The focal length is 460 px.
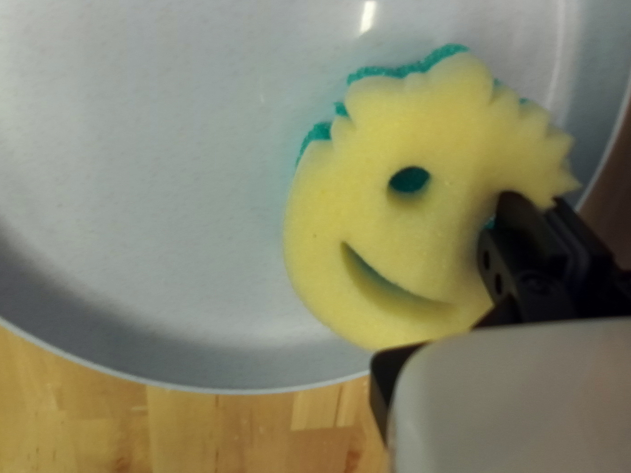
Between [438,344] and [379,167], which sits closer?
[438,344]

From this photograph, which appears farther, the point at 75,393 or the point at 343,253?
the point at 75,393

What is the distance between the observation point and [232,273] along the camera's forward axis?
196 millimetres

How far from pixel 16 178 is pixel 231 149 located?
0.240 ft

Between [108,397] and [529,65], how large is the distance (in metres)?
0.232

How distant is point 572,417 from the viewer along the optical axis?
0.062m

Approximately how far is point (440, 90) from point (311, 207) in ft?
0.171

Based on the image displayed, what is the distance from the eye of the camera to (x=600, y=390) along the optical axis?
65 millimetres

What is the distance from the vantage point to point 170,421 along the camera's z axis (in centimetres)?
23.5

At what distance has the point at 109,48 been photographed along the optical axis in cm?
15.1

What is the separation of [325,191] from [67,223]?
9.9 centimetres

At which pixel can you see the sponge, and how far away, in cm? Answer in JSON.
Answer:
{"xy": [350, 210], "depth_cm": 14.7}

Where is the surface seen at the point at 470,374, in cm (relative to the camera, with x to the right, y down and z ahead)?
(2.4, 2.1, 7.0)

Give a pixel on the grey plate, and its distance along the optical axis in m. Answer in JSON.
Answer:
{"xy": [120, 164], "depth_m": 0.168}

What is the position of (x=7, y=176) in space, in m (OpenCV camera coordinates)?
(-0.105, -0.020, 0.165)

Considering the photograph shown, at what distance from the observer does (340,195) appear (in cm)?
14.5

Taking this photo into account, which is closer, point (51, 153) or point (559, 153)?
point (559, 153)

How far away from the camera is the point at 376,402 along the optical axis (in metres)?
0.096

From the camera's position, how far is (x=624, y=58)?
158 millimetres
